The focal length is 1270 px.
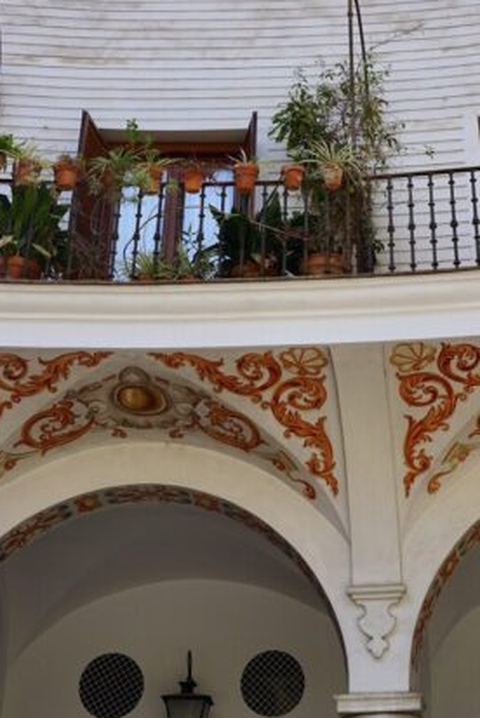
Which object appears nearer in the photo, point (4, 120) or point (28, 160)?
point (28, 160)

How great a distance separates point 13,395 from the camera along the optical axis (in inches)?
352

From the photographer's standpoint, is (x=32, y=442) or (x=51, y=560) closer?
(x=32, y=442)

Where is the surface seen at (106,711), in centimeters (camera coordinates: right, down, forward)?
(-111, 297, 1140)

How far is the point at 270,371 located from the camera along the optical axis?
863cm

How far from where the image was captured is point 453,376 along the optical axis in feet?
27.9

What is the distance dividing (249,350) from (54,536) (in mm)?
3787

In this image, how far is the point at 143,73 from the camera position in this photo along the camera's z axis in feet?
34.0

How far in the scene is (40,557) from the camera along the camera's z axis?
11268mm

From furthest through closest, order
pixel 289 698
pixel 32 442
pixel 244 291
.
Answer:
pixel 289 698 → pixel 32 442 → pixel 244 291

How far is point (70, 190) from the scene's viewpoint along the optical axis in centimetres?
919

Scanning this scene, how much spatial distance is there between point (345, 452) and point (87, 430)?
1865 millimetres

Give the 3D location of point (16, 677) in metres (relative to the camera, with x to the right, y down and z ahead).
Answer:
(-1.88, 2.68, 11.47)

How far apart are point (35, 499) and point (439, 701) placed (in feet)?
13.2

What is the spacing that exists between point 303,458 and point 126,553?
3.04 m

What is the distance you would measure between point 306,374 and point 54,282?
1.81m

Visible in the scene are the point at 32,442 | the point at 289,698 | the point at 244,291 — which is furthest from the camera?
the point at 289,698

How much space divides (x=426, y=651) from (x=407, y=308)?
4189 mm

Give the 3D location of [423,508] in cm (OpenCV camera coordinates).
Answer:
(126, 102, 881)

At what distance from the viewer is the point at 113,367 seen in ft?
28.6

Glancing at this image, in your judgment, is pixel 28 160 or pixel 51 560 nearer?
pixel 28 160

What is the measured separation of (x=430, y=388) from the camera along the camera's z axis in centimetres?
855

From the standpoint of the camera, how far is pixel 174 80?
10316mm
